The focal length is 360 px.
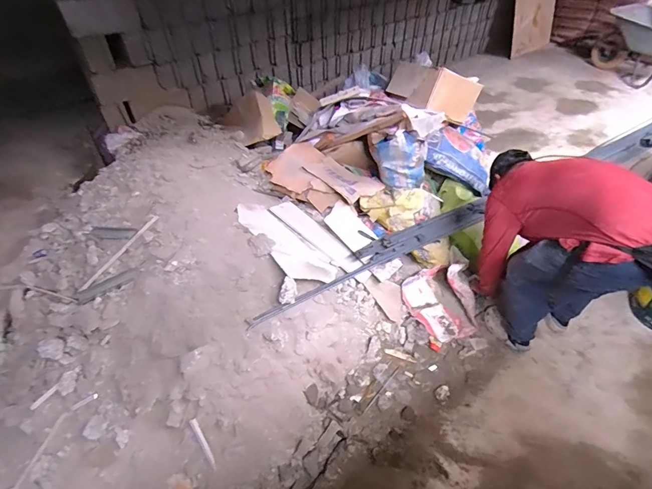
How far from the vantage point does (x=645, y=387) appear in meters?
1.529

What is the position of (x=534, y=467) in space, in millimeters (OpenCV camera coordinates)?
(766, 816, 1338)

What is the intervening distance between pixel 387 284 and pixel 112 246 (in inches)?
48.84

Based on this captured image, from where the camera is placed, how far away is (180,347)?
1.238 m

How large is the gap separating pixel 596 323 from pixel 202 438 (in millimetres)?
1829

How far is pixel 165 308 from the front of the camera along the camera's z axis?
126.5 cm

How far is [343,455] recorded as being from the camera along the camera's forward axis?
4.588ft

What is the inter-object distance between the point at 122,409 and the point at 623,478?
5.957 ft

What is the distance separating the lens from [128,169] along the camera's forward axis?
67.61 inches

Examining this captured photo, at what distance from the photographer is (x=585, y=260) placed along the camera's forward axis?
1142mm

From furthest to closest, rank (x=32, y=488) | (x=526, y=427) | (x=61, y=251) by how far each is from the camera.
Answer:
(x=61, y=251)
(x=526, y=427)
(x=32, y=488)

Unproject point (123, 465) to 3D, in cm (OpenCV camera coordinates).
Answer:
(-70.0, 76.1, 125.9)

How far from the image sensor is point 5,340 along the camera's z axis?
1.507 metres

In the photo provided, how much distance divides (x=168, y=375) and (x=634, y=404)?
1862 mm

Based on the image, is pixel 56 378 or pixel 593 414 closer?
pixel 56 378

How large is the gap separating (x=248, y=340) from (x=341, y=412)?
19.18 inches

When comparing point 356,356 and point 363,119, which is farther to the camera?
point 363,119

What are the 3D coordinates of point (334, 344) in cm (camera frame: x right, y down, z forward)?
(3.4, 42.3, 154.5)

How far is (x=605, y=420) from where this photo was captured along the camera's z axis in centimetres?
145.9

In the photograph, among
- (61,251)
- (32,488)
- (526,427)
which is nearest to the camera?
(32,488)

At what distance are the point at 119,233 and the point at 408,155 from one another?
1308 mm

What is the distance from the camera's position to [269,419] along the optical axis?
1.380m
